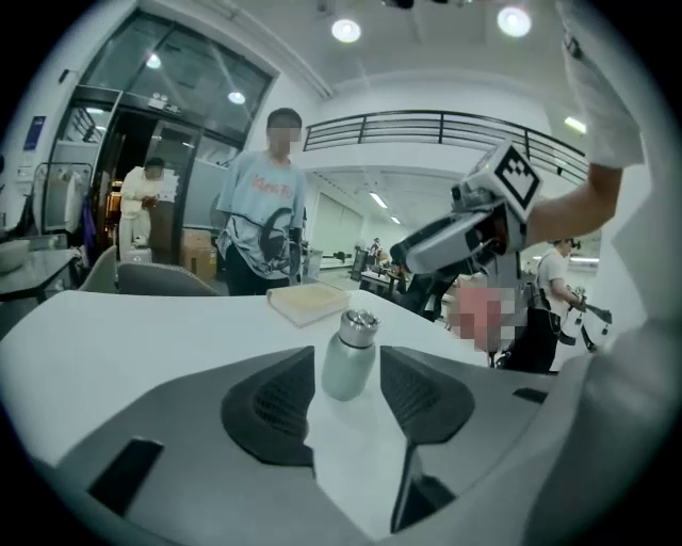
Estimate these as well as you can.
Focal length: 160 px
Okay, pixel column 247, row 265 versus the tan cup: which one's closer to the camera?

Not found

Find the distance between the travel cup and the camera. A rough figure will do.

0.2 metres

